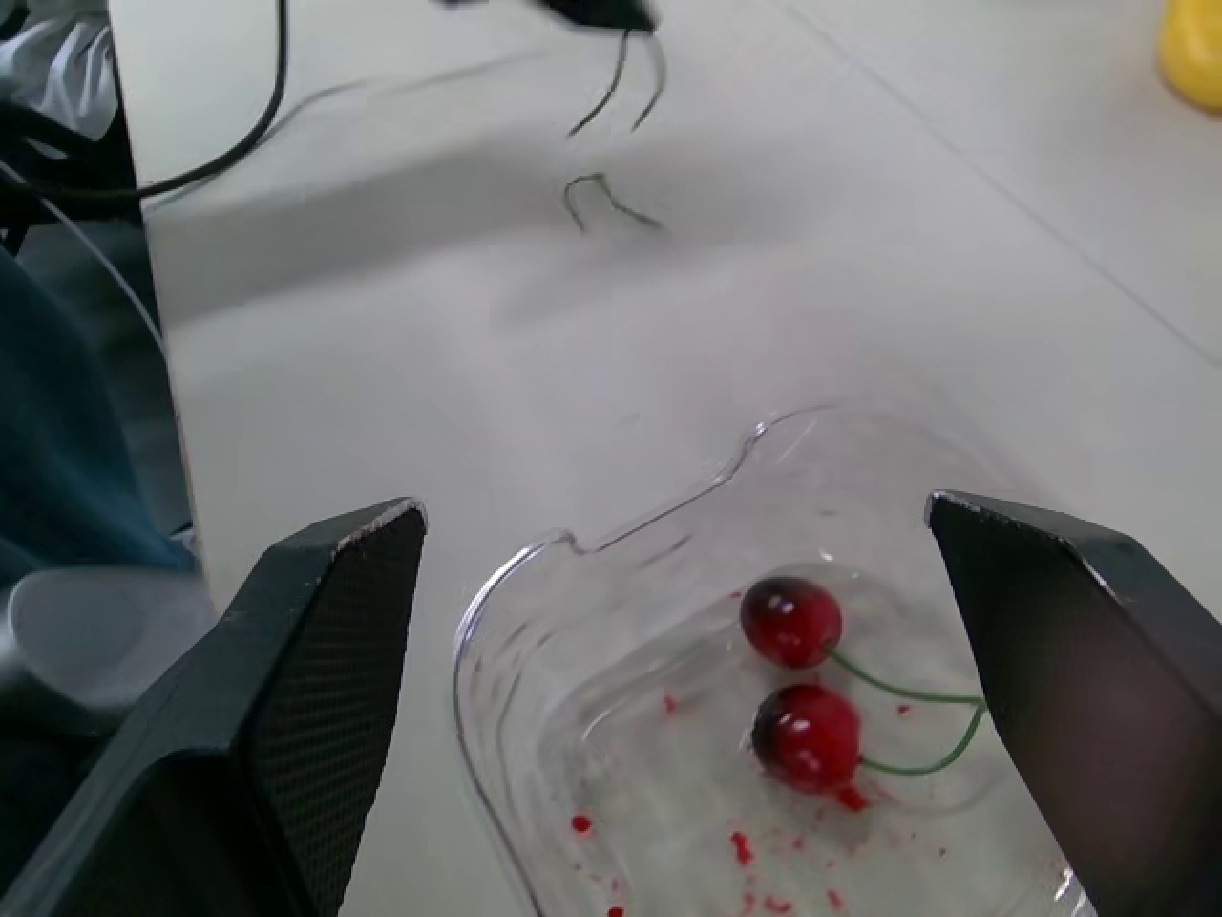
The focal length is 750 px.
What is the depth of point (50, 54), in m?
0.915
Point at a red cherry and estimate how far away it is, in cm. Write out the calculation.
Pixel: (791, 616)
Opposite edges: (743, 597), (835, 643)
Span in the image = sqrt((835 - 743)**2 + (643 - 597)**2) = 103 px
Physical span ~ 3.0 cm
Depth = focal length * physical span / span in the image = 750 * 3.0 / 103 = 21.8 cm
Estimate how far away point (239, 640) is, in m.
0.063
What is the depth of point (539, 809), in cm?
21.9
